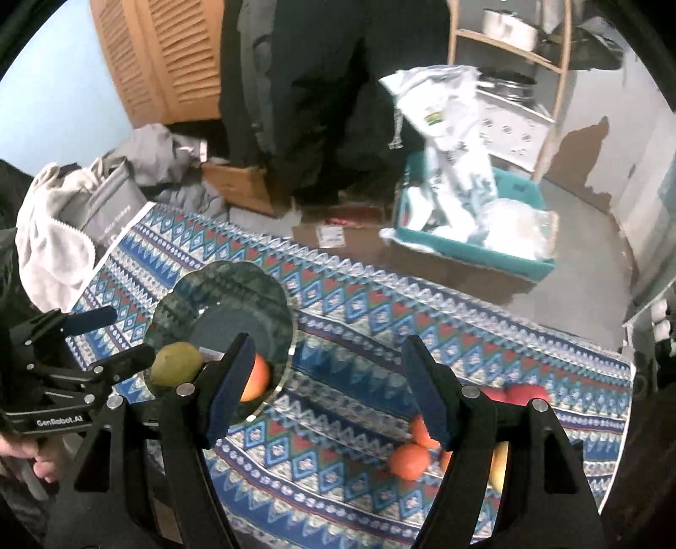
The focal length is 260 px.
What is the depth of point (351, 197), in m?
0.84
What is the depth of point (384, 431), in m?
0.26
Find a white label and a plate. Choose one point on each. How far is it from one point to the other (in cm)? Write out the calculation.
White label: at (329, 235), depth ≈ 73.1 cm
Plate: at (222, 300), depth ≈ 37.9 cm
Difference across the image ≈ 22.5 cm
Depth difference = 73.1 − 37.9 = 35.2 cm
Total distance = √(difference across the image² + depth difference²) = √(22.5² + 35.2²) = 41.8 cm
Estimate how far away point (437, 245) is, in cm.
44.1
